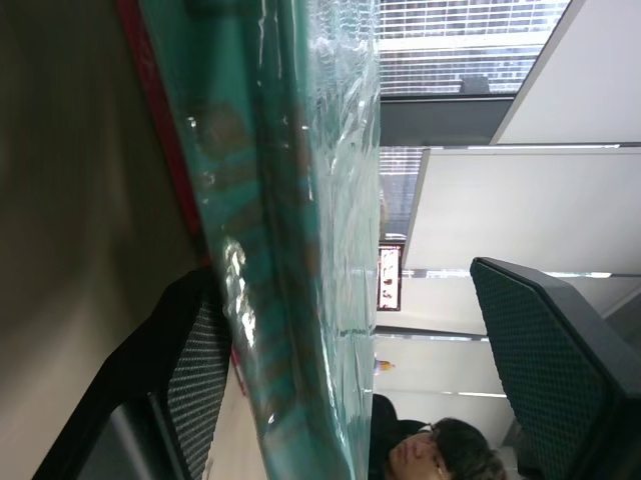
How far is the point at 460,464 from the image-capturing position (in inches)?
36.37

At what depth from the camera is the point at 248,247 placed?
0.241ft

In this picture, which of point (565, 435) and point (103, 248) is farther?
point (103, 248)

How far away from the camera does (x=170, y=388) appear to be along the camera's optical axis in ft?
0.200

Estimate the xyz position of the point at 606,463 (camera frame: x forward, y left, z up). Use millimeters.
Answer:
(60, -44, -34)

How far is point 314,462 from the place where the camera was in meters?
0.095

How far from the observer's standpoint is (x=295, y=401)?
0.088m

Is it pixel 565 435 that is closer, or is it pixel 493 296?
pixel 565 435

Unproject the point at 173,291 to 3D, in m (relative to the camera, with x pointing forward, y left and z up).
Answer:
(0.078, 0.029, -0.010)

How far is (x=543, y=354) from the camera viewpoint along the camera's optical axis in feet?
0.235

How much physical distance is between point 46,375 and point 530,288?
0.101m

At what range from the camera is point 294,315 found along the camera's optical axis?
0.079 meters

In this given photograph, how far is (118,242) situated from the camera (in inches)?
4.03

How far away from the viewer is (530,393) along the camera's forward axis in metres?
0.077

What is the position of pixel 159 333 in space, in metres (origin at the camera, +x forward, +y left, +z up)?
(0.067, 0.028, -0.016)

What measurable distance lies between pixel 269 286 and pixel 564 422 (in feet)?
0.187

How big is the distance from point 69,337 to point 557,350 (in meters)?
0.100

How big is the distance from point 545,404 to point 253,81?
0.077m

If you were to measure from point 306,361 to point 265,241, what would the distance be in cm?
2.8
